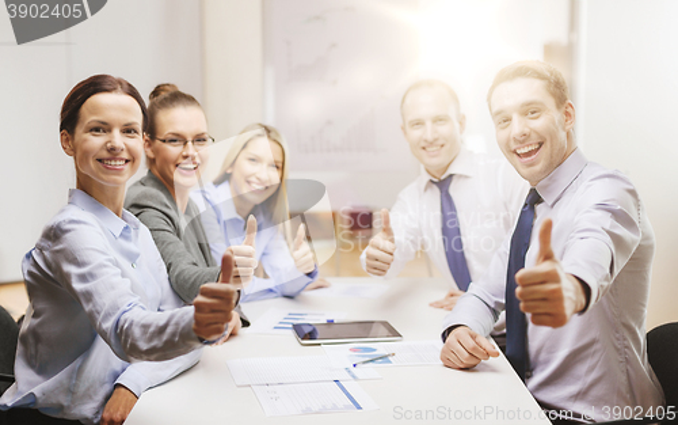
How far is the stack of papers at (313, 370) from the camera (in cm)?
115.7
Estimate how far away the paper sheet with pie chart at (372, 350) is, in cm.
127.7
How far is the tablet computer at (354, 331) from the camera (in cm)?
141.3
